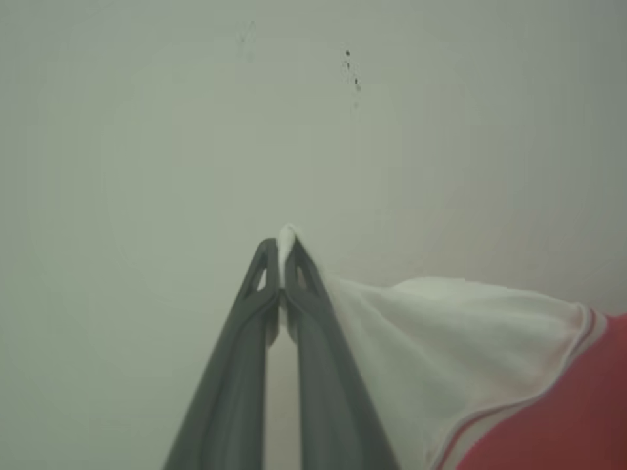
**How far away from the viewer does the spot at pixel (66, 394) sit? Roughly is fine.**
Approximately 27 centimeters.

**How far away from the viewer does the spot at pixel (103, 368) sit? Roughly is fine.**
Approximately 27 centimeters.

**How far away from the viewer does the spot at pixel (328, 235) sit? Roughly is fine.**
Approximately 28 centimeters.

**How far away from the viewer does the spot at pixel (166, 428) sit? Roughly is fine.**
Approximately 28 centimeters.

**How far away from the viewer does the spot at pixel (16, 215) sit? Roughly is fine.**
Approximately 25 centimeters.

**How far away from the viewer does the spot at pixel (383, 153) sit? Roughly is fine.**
Approximately 28 centimeters.

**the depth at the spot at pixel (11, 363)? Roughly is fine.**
Approximately 26 centimeters.

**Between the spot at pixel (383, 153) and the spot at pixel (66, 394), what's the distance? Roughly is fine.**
Approximately 35 centimeters.

